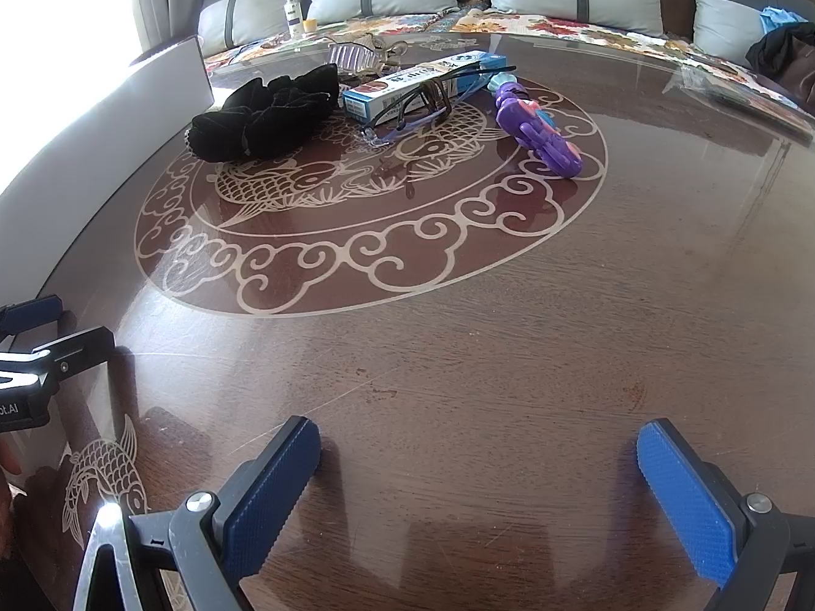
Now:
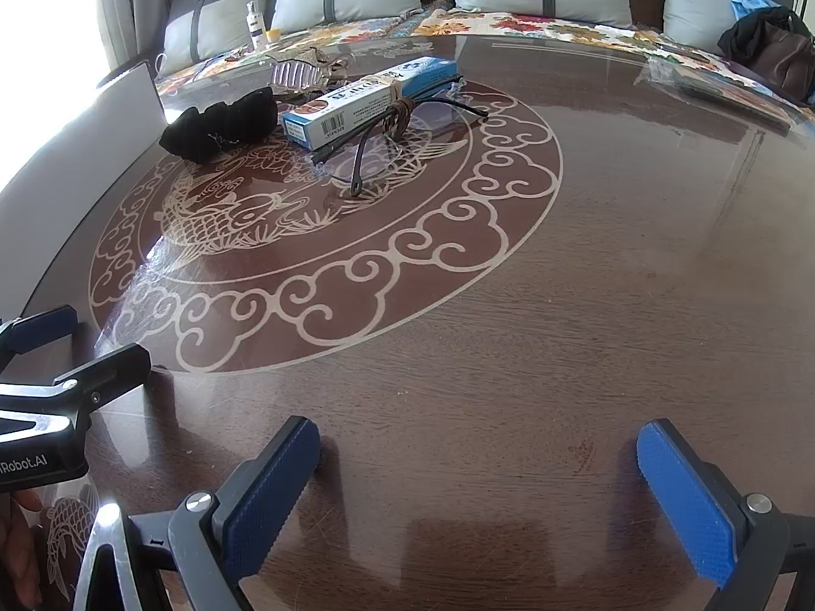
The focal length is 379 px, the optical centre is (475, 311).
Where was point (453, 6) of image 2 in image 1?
[488, 6]
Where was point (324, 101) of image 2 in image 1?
[383, 82]
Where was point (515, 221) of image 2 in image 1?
[569, 199]
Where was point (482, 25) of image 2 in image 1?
[518, 26]
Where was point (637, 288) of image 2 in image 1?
[676, 262]
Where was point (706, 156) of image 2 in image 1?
[734, 158]
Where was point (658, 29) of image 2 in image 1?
[688, 39]
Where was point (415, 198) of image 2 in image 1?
[477, 172]
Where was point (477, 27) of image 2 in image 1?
[514, 28]
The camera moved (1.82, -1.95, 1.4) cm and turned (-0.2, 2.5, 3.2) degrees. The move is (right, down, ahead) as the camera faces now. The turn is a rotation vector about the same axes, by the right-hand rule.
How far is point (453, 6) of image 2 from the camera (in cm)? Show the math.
Same point in image 1: (488, 6)
Lens distortion: too large to triangulate
Depth ~ 92.2 cm
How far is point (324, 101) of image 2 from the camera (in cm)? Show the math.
Same point in image 1: (383, 82)
Lens distortion: too large to triangulate
Depth ~ 22.4 cm
